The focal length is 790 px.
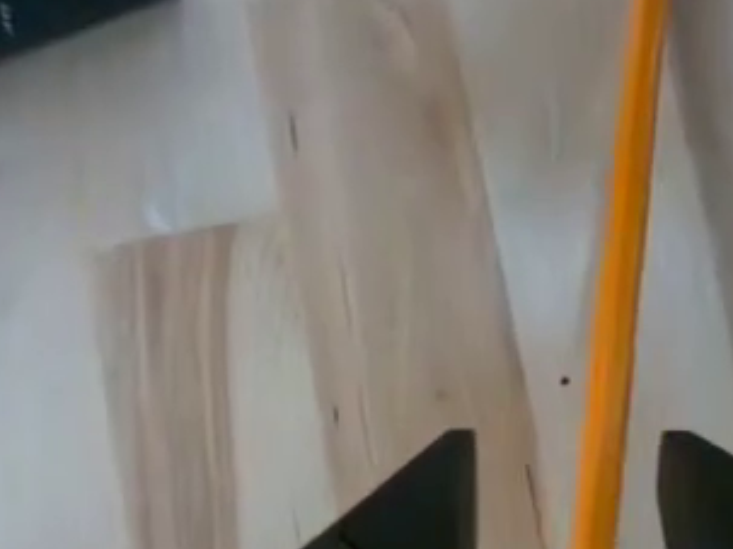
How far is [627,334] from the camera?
0.15 meters

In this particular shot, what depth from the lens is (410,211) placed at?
6.62 inches

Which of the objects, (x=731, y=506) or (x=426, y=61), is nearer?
(x=731, y=506)

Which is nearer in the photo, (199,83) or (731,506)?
(731,506)

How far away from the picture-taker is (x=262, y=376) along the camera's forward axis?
168 mm

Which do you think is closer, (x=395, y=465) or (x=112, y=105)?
(x=395, y=465)

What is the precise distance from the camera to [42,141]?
0.610 ft

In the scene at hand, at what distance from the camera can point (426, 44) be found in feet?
0.57

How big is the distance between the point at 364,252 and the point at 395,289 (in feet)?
0.03

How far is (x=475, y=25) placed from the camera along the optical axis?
0.566 feet

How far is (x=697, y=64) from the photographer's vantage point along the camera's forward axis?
162 mm

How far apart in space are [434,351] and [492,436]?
0.069 ft

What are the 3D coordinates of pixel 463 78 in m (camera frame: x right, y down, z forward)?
(0.021, -0.042, 0.171)

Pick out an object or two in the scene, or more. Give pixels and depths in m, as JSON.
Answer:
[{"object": "orange pencil", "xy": [620, 274], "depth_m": 0.157}]

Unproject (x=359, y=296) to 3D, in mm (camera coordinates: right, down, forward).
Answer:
(-1, 5, 167)

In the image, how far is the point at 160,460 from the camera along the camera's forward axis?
0.17 metres

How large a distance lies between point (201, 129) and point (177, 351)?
48mm

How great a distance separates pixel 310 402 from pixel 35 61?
9.8 cm
